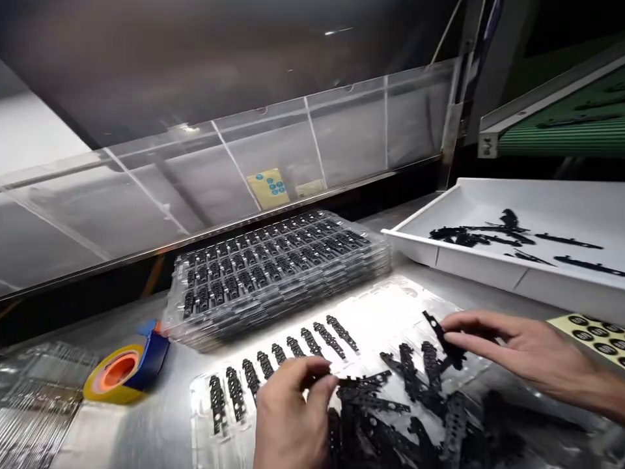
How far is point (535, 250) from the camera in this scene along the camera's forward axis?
0.486m

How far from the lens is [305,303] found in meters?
0.472

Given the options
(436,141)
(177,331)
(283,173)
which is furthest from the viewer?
(436,141)

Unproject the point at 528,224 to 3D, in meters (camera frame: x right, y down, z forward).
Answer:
(0.521, -0.033, 0.566)

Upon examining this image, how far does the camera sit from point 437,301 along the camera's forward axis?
1.371 ft

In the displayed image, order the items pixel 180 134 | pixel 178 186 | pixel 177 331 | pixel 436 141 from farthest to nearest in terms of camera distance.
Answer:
pixel 436 141 → pixel 178 186 → pixel 180 134 → pixel 177 331

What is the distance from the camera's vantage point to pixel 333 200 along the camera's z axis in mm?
1628

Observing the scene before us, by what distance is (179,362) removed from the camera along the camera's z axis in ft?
1.263

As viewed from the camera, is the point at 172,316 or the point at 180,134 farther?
the point at 180,134

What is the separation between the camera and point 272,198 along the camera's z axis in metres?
0.577

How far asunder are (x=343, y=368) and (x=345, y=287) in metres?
0.197

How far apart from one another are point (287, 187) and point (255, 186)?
0.088 metres

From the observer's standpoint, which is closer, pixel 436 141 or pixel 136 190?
pixel 136 190

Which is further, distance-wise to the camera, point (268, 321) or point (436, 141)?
point (436, 141)

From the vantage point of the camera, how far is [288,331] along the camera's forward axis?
0.413 metres

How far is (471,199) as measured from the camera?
66.8cm

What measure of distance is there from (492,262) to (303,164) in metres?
0.477

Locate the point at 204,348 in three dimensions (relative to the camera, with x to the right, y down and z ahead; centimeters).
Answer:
(-22.1, 30.8, 39.1)

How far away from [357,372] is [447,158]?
2.710 ft

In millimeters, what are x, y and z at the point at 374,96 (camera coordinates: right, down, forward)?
(150, -460, 543)

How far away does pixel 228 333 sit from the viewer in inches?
15.80

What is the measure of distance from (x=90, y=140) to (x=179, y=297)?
456mm

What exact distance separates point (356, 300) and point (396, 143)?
592 mm
